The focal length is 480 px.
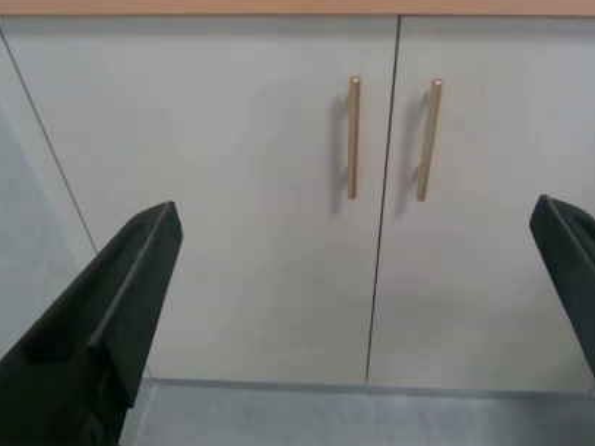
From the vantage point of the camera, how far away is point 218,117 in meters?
0.534

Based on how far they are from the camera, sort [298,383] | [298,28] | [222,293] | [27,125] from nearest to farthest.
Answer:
[298,28]
[27,125]
[222,293]
[298,383]

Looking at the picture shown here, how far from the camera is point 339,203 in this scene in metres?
0.596

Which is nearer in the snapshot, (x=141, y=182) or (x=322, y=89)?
(x=322, y=89)

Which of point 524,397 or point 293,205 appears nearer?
point 293,205

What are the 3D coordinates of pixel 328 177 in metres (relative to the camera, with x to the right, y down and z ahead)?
(0.038, -0.055, 0.573)

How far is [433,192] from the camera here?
0.570 metres

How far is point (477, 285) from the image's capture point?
0.671 m

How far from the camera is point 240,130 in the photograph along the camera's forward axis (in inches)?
21.35

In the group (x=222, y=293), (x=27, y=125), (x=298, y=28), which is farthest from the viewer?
(x=222, y=293)

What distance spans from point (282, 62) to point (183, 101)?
0.121 meters

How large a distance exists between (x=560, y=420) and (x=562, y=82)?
0.739 meters

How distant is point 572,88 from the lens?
468 millimetres

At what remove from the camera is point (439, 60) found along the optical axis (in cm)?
46.7

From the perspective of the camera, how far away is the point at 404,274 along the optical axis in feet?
2.191

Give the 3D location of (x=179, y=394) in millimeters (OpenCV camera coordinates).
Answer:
(-248, 359, 987)

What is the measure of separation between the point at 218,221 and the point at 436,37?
1.150 feet

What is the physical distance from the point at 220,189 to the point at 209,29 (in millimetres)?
196

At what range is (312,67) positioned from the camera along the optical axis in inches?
19.13

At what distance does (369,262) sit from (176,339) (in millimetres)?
380

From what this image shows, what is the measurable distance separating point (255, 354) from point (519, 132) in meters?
0.564

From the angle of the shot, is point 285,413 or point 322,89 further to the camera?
point 285,413

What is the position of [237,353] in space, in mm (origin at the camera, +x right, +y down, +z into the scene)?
(-106, 231, 832)
